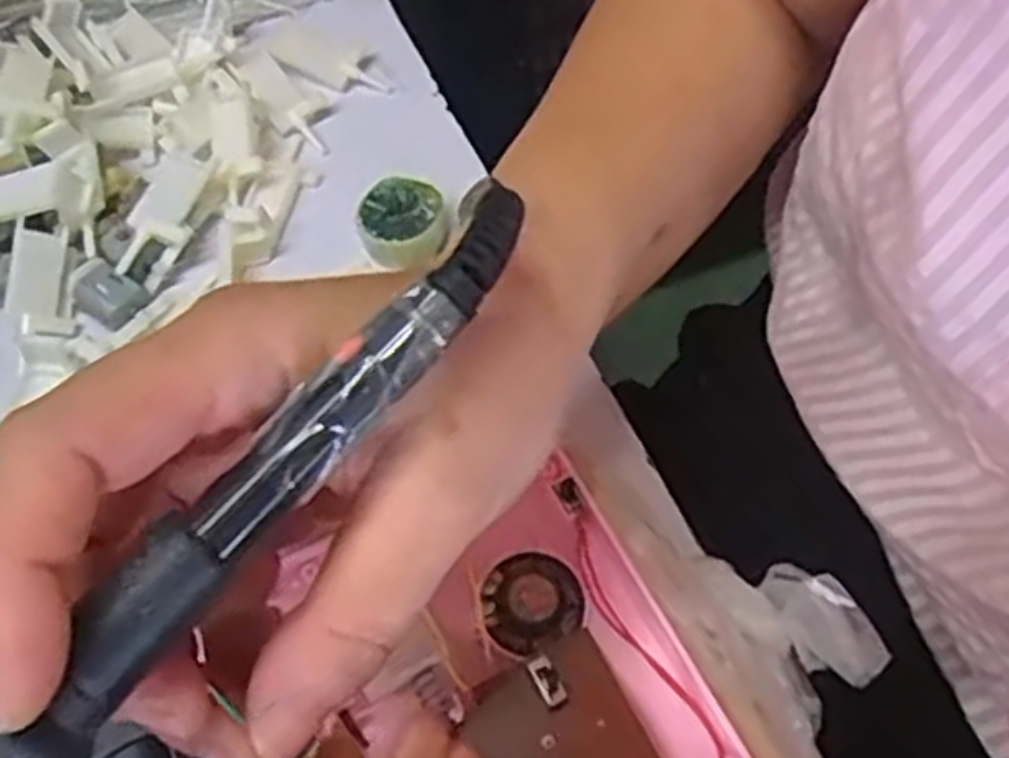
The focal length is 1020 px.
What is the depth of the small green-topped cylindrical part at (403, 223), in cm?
39.6
